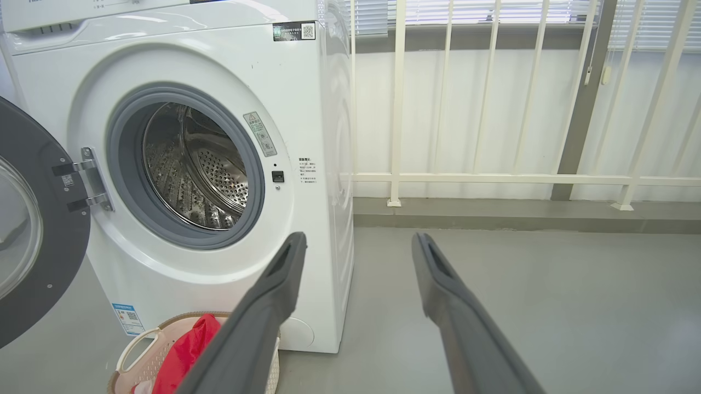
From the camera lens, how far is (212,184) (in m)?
0.833

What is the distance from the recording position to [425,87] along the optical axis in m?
1.197

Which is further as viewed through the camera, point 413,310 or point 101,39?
point 413,310

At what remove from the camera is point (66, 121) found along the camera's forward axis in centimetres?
48.4

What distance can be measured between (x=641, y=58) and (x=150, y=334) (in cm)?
193.8

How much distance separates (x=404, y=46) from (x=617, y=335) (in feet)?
3.672

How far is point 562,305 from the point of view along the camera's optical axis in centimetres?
74.3

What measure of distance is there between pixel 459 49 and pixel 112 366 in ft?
5.146

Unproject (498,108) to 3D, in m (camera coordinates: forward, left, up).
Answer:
(1.218, -0.682, 0.391)

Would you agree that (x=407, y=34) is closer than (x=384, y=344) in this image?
No

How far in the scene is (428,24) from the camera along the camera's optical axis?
110.2 cm

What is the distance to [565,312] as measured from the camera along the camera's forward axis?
720 millimetres

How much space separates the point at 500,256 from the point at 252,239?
906 millimetres

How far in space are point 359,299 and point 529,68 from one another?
1.203m

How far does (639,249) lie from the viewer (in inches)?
38.15

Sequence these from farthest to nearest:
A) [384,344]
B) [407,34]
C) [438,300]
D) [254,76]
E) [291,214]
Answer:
[407,34]
[384,344]
[291,214]
[254,76]
[438,300]

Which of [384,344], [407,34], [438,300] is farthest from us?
[407,34]

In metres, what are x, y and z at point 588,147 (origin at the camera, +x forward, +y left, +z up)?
(1.258, -1.154, 0.221)

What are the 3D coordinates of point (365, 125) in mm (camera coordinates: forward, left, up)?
(1253, -78, 317)

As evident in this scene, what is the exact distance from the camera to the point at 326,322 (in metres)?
0.575

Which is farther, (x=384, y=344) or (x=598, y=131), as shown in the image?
(x=598, y=131)

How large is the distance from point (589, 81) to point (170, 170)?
65.39 inches

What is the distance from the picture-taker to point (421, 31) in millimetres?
1123
